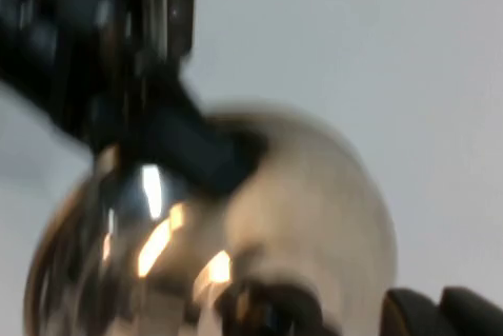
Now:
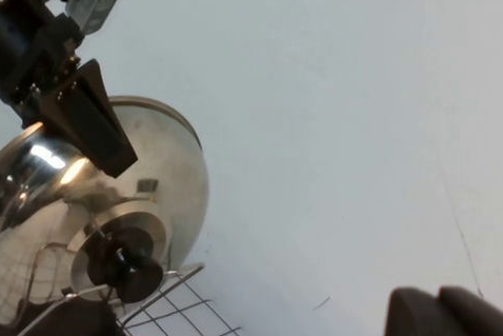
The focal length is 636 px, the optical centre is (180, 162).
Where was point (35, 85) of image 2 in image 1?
moved
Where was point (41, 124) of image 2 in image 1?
moved
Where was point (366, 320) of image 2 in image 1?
out of view
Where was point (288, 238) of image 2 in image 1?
out of view
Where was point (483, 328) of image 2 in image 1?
on the gripper
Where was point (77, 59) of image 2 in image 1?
moved
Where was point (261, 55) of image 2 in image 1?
out of view
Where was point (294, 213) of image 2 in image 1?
out of view
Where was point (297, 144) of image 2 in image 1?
out of view
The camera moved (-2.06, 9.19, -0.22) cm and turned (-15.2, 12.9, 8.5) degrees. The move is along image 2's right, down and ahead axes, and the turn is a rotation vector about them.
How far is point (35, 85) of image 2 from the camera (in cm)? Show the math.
Same point in image 1: it moved, so can't triangulate
Estimated depth ≈ 37.6 cm
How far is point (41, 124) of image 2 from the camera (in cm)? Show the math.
Same point in image 1: it moved, so can't triangulate
Estimated depth ≈ 39.3 cm
